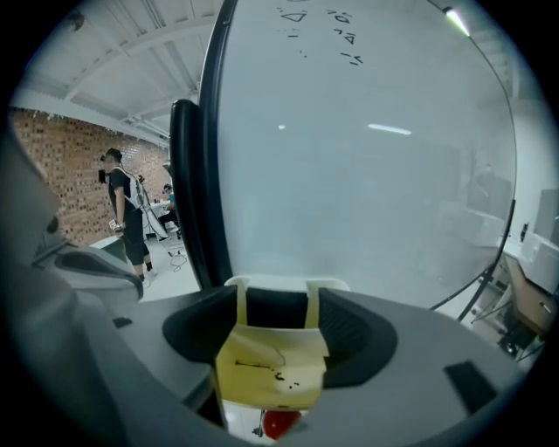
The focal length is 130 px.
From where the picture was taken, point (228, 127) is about 85 mm away.
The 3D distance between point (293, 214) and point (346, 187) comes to 47 mm.
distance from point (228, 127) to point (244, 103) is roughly 23 mm
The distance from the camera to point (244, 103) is 79 mm.
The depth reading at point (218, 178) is 97 mm.
